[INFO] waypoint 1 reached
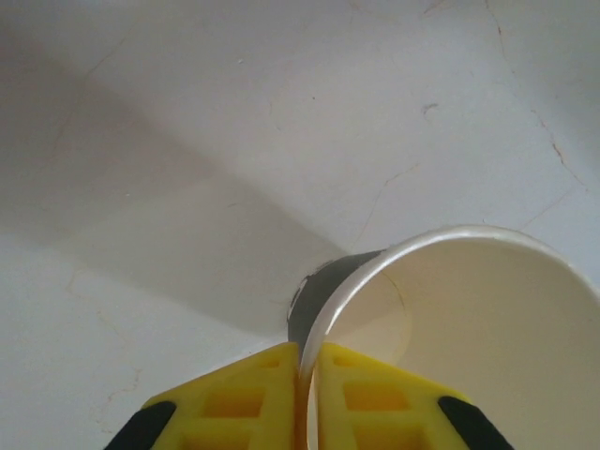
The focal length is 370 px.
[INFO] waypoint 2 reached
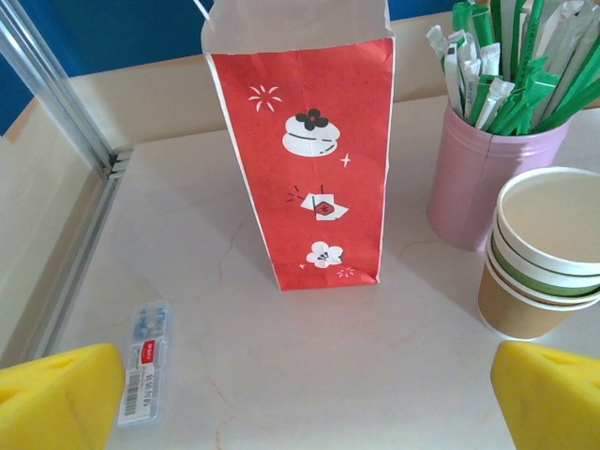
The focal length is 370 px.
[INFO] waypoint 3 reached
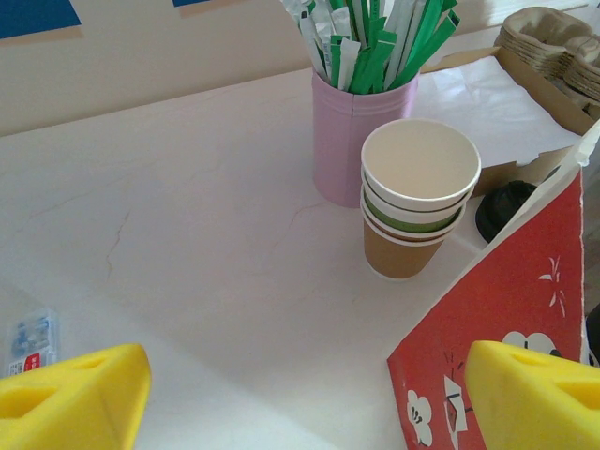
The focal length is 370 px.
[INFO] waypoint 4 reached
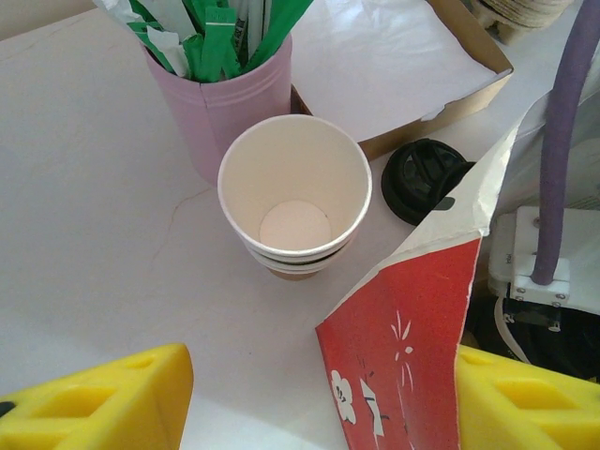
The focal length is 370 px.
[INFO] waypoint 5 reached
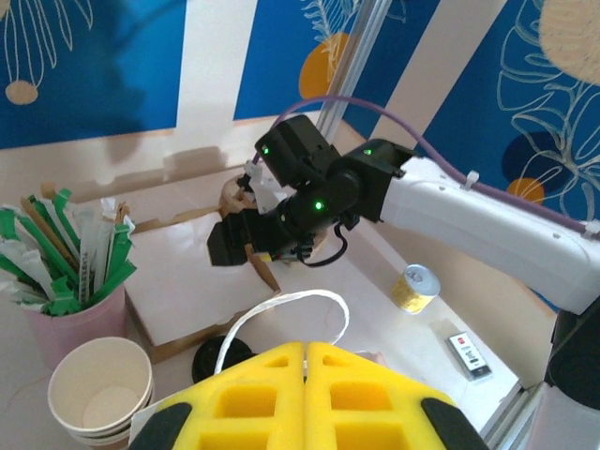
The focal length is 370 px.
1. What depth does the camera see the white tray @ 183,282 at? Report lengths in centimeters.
roughly 58.7 centimeters
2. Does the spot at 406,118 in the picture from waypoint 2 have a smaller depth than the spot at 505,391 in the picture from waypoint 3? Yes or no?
no
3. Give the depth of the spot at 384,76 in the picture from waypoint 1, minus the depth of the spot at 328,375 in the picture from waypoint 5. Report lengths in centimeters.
11.7 centimeters
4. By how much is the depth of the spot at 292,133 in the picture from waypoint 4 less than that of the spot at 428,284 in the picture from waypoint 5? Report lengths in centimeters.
47.4 centimeters
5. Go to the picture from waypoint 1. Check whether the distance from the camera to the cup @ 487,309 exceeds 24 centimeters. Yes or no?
no
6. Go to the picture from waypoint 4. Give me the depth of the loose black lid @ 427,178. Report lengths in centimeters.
roughly 34.8 centimeters
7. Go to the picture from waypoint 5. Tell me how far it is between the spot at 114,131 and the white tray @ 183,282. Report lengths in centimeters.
roughly 28.5 centimeters
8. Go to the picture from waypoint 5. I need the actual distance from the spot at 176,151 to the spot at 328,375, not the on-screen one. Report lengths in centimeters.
roughly 73.4 centimeters
